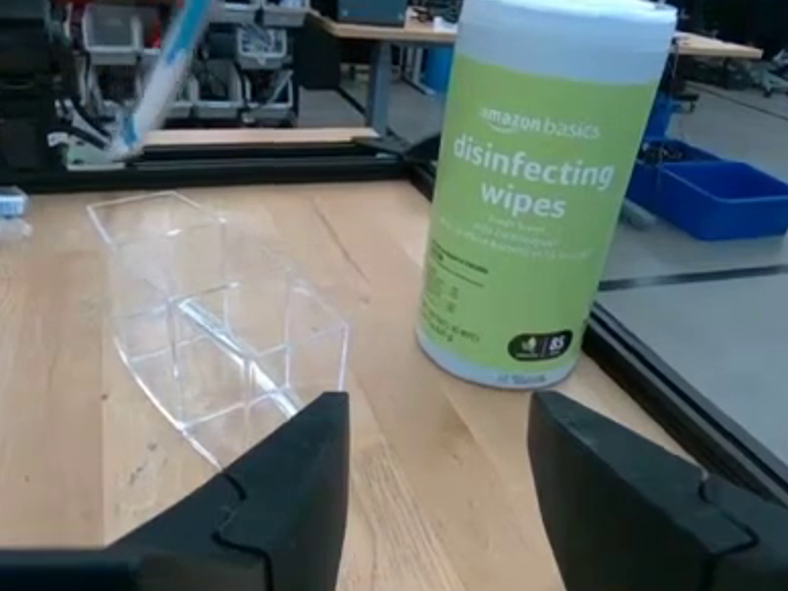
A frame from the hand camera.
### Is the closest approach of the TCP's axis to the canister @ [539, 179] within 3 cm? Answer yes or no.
no

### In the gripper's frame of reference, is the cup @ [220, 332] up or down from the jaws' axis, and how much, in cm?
Move the gripper 10.8 cm down.

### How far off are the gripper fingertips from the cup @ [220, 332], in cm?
Estimated at 32.7 cm.

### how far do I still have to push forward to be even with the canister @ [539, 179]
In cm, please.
About 22.9 cm.

